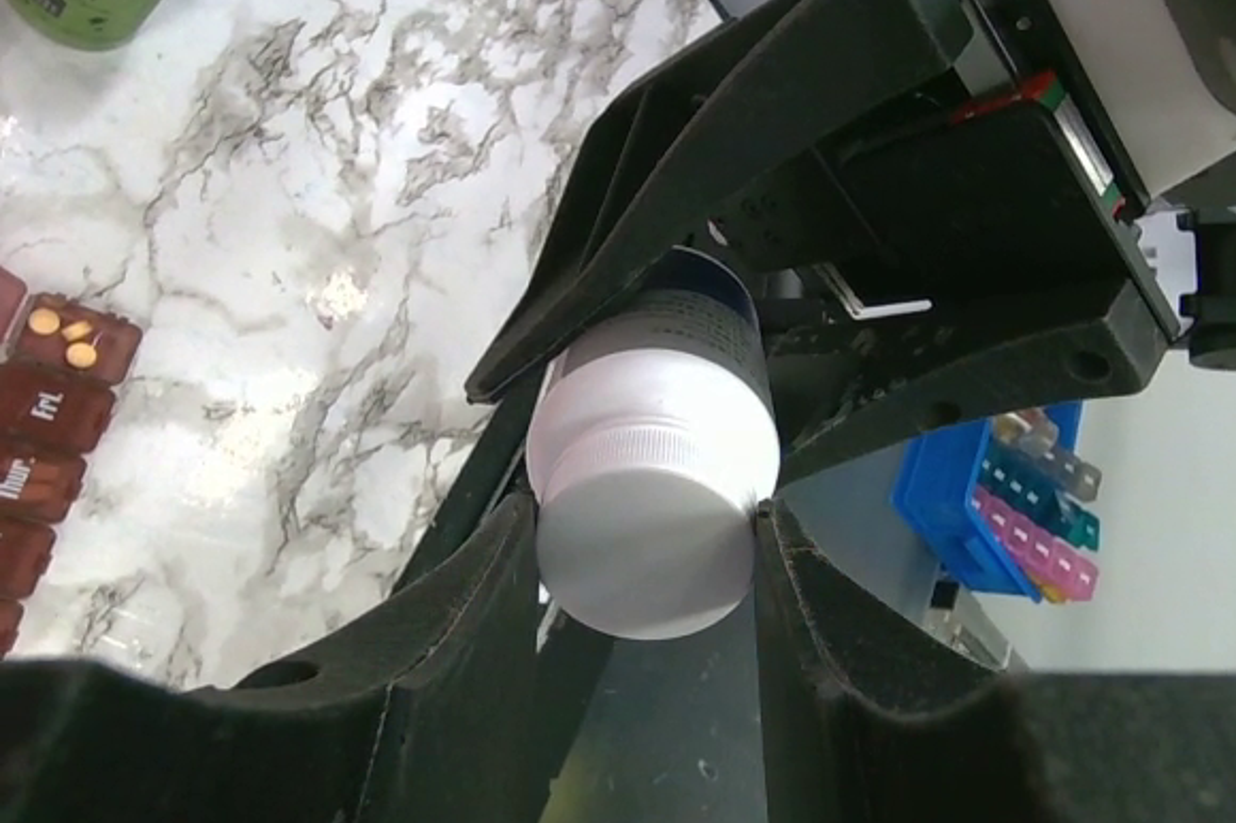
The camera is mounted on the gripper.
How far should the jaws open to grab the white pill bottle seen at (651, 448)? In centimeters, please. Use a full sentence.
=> A grasp on the white pill bottle seen at (651, 448) requires a jaw opening of about 4.8 cm.
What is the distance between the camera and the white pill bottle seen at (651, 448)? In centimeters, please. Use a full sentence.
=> Measured from the camera, the white pill bottle seen at (651, 448) is 13.6 cm away.
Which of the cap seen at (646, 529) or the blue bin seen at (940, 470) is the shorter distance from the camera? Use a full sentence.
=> Looking at the cap seen at (646, 529) and the blue bin seen at (940, 470), the camera sits closer to the cap.
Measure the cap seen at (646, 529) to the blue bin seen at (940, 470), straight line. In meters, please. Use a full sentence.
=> As the crow flies, the cap seen at (646, 529) to the blue bin seen at (940, 470) is 0.706 m.
